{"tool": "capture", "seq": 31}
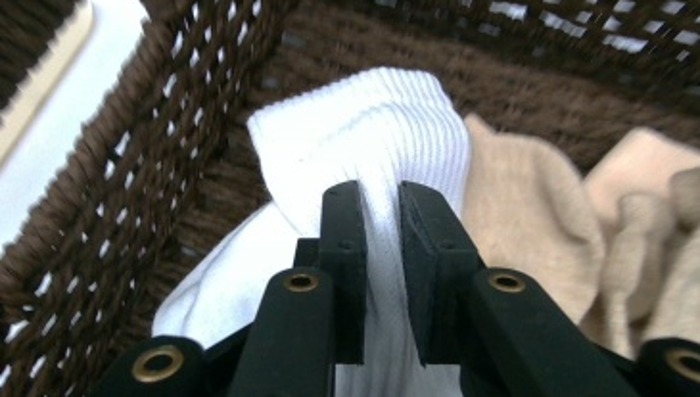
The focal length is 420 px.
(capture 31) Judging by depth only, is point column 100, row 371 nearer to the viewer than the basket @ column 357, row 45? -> yes
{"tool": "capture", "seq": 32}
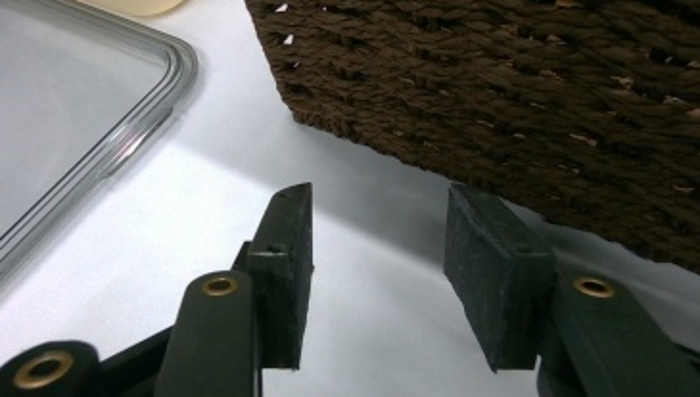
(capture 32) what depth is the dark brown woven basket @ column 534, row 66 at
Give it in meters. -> 0.100 m
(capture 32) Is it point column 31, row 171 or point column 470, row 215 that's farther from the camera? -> point column 31, row 171
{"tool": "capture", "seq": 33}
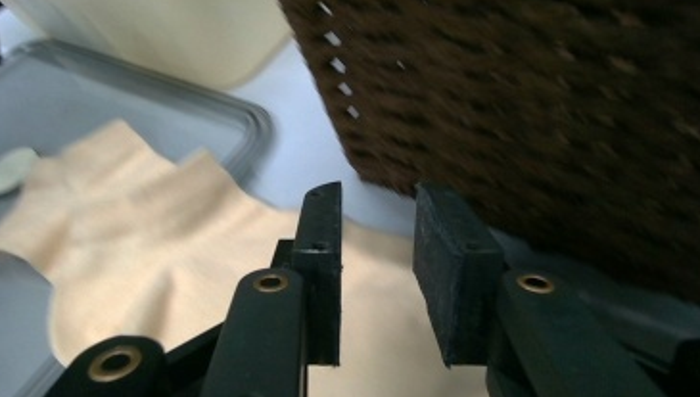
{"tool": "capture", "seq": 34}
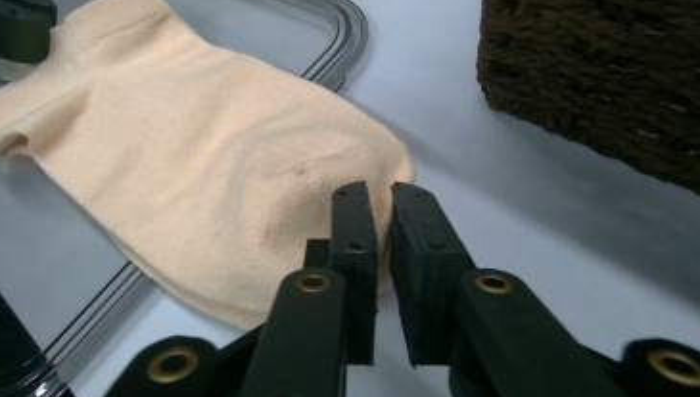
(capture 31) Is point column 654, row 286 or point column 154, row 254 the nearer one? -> point column 654, row 286
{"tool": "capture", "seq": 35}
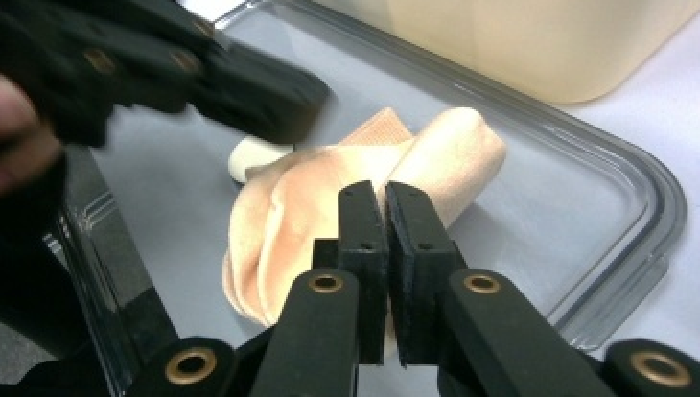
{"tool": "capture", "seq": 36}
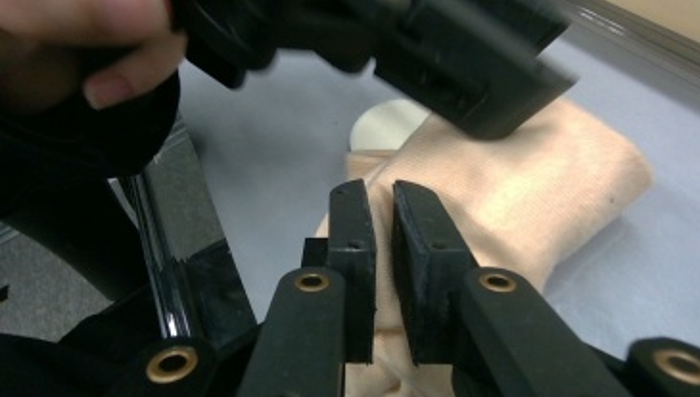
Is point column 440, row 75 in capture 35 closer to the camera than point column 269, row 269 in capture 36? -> no
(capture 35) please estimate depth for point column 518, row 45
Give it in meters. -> 0.171 m
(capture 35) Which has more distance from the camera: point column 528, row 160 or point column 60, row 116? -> point column 528, row 160
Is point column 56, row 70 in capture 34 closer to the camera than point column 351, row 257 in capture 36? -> no
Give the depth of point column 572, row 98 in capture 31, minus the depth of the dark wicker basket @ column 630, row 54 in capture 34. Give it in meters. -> 0.069 m
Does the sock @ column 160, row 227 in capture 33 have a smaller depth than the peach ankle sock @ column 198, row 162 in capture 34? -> no
